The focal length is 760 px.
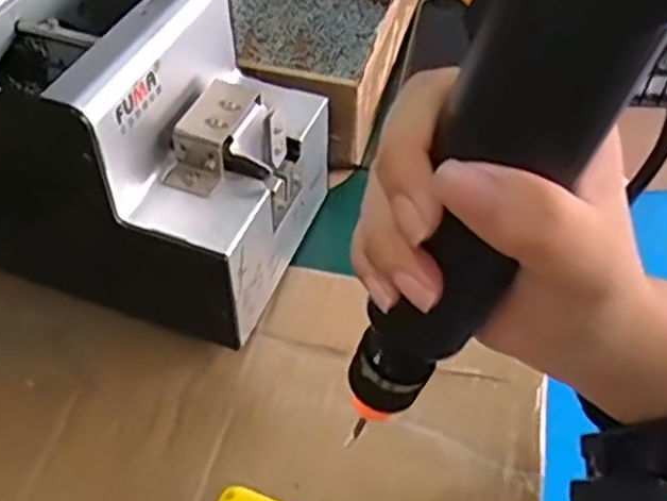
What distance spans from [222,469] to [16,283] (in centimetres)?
16.2

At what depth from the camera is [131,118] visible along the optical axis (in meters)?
0.337

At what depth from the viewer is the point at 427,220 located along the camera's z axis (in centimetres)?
19.9

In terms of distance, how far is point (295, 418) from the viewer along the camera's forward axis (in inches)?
14.91

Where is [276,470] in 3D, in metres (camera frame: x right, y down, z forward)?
(-0.026, 0.102, 0.363)

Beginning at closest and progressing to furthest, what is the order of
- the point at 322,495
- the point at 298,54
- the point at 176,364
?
the point at 322,495
the point at 176,364
the point at 298,54

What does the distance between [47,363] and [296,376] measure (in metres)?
0.127

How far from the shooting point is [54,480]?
1.181ft

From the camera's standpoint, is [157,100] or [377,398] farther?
[157,100]

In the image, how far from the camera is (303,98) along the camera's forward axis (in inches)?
16.35

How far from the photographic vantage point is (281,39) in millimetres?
575

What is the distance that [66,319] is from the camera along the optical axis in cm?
41.3

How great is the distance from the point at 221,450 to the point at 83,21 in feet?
0.782

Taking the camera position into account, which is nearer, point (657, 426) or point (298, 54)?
point (657, 426)

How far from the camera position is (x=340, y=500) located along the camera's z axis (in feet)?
1.164

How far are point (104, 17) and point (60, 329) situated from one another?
174 millimetres

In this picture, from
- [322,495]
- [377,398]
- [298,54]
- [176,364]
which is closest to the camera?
[377,398]

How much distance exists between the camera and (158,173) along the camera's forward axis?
0.374 metres

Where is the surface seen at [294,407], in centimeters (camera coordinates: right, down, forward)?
(-1.9, 7.7, 38.3)

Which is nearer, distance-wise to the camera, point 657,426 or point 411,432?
point 657,426

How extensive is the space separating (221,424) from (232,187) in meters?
0.114

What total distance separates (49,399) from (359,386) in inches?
7.39

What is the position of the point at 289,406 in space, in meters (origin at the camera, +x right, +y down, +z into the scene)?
(-0.022, 0.076, 0.383)
